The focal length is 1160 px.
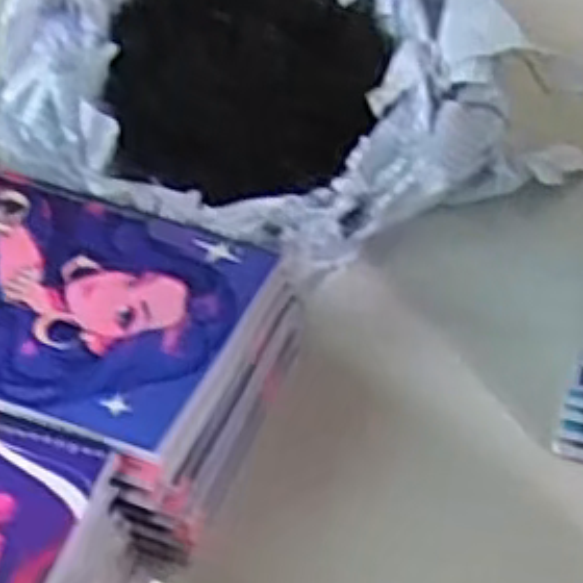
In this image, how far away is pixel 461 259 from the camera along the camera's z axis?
0.691 m

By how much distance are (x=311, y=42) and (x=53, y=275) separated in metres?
0.227

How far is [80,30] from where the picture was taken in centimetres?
73.1

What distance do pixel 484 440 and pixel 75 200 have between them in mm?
257

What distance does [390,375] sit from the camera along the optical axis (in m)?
0.651

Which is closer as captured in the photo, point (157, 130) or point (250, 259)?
point (250, 259)

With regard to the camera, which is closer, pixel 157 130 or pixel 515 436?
pixel 515 436

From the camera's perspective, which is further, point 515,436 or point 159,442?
point 515,436

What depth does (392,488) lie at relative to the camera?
0.594 meters

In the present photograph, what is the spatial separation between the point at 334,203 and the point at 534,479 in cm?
18.9

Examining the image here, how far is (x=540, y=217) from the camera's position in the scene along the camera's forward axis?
28.37 inches

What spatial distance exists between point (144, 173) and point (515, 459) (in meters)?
0.267

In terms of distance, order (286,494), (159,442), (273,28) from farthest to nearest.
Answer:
(273,28) > (286,494) > (159,442)

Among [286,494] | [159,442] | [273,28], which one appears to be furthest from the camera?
[273,28]

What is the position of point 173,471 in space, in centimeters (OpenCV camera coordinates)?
(-5.3, 8.1, 53.0)

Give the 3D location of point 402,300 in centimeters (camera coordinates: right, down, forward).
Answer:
(6.5, 0.5, 67.7)

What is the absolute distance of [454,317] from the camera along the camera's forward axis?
2.216ft

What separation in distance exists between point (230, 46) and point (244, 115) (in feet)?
0.138

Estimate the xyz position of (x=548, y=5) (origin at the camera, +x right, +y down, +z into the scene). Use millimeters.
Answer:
(222, -247, 985)

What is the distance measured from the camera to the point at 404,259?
687 millimetres

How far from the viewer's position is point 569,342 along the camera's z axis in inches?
26.40

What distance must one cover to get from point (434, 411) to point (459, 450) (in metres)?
0.027

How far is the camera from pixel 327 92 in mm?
690
